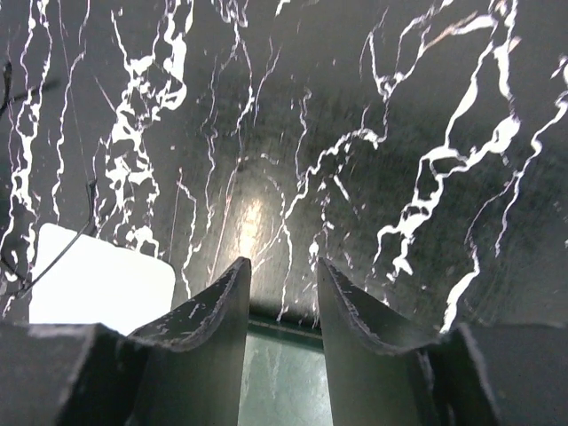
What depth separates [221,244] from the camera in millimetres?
253

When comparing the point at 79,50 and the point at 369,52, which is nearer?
the point at 369,52

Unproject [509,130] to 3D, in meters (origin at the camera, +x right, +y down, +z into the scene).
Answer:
(0.127, -0.049, 0.196)

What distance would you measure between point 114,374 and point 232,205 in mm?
211

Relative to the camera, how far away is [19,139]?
298mm

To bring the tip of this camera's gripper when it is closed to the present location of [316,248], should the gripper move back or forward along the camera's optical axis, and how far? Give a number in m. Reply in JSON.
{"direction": "forward", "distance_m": 0.085}

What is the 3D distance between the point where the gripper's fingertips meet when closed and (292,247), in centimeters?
9.0

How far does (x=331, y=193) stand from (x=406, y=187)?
47mm

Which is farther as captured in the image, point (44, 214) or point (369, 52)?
point (44, 214)

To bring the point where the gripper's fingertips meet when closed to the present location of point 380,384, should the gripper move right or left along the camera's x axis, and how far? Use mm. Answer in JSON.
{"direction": "right", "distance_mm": 17}

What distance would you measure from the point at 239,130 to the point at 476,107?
0.15m

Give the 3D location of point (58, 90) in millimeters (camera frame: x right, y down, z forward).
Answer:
(-188, -104, 282)

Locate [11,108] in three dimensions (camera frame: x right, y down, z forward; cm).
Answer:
(-23.8, -9.3, 29.7)

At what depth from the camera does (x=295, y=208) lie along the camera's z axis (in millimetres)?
235

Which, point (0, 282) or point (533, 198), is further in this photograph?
point (0, 282)

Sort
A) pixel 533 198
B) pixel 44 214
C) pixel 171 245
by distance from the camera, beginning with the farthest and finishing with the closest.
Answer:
pixel 44 214
pixel 171 245
pixel 533 198

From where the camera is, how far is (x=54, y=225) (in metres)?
0.30

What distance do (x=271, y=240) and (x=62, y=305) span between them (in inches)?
8.06

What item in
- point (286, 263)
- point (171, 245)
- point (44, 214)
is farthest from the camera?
point (44, 214)

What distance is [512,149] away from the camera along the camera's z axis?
0.20 metres

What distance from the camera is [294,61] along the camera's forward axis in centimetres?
22.6

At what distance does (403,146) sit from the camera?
0.21 metres

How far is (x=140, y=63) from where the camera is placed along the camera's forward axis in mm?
258

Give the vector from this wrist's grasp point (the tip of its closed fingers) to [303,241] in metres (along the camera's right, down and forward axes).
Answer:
(0.013, -0.002, 0.087)

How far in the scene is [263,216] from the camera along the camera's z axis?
0.24m

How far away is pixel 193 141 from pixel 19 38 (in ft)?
0.61

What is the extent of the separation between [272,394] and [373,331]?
206 mm
